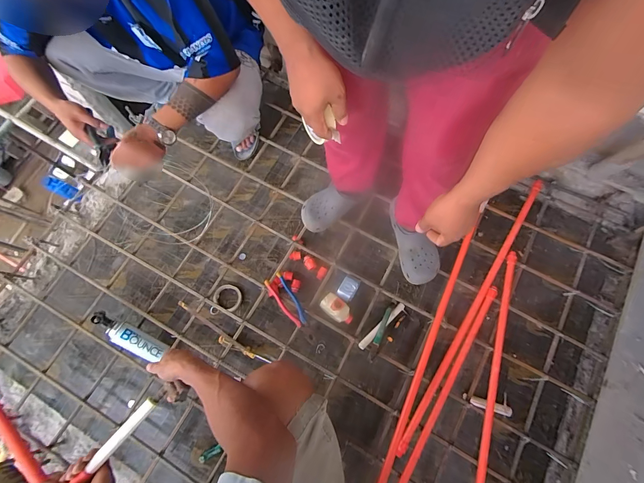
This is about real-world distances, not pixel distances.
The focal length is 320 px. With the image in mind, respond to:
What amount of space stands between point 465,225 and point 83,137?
888mm

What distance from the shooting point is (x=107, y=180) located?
130.9 cm

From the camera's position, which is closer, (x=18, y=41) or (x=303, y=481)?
(x=303, y=481)

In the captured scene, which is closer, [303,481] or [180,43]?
[303,481]

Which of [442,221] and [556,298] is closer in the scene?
[442,221]

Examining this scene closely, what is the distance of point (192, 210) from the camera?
1.19m

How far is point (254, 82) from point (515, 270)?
995 millimetres

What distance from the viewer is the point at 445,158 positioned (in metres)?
0.65

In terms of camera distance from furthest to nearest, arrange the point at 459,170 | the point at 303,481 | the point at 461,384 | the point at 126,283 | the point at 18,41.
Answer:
the point at 126,283 > the point at 461,384 > the point at 18,41 > the point at 459,170 > the point at 303,481

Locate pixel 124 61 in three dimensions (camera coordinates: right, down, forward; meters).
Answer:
(-0.593, -0.543, 0.959)

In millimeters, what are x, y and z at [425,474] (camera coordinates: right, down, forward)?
(305, 689, 943)

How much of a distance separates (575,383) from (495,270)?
442 mm

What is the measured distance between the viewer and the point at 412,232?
1016 mm

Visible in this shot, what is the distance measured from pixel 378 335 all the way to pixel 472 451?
1.425ft

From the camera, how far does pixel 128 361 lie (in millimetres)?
1073

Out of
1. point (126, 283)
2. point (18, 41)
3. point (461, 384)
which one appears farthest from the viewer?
point (126, 283)

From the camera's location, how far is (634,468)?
2.551 ft

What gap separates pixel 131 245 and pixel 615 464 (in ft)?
5.23

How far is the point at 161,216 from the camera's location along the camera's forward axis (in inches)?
45.48

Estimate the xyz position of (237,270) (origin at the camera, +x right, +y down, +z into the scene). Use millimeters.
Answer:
(-296, 100, 1110)

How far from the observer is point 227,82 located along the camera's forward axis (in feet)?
2.60

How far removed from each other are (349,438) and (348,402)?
0.10 m

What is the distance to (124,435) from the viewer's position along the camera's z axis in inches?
26.75
